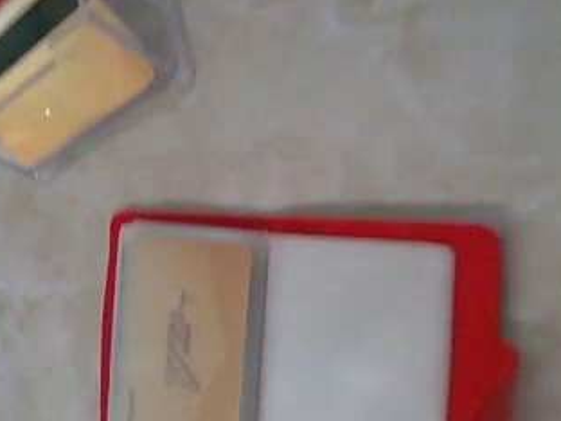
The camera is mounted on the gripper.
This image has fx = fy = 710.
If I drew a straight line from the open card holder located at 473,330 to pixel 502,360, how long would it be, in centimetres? The distance is about 1.1 centimetres.
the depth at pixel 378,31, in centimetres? Estimated at 21.8 centimetres.
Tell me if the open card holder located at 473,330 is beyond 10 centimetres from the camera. Yes
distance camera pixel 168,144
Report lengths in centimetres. I'd estimate 27.2 centimetres.
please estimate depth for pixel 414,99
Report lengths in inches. I'd estimate 8.2 inches.
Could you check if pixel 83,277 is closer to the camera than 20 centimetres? No
